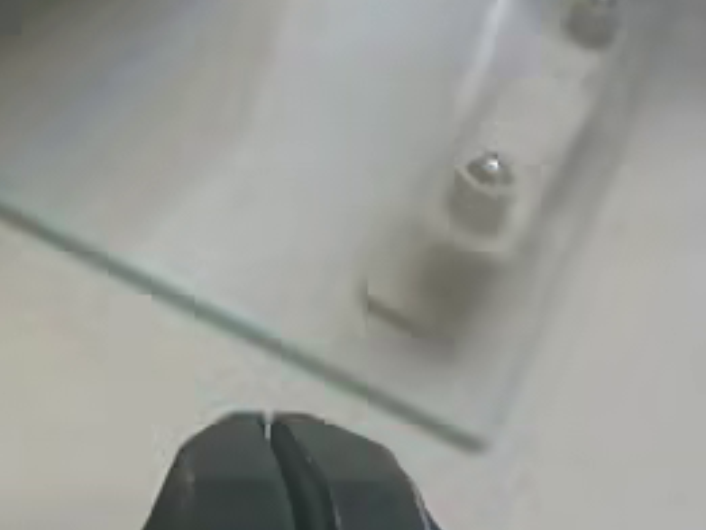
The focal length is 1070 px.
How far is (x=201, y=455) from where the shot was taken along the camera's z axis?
0.255 feet

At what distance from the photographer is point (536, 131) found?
279mm

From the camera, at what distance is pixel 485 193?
0.832ft

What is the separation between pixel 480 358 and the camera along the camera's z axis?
0.214m

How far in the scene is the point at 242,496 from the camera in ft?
0.236

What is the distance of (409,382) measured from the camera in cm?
20.5

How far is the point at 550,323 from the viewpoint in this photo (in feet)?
0.744

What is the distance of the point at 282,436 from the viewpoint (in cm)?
8.1

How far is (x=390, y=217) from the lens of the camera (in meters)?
0.239
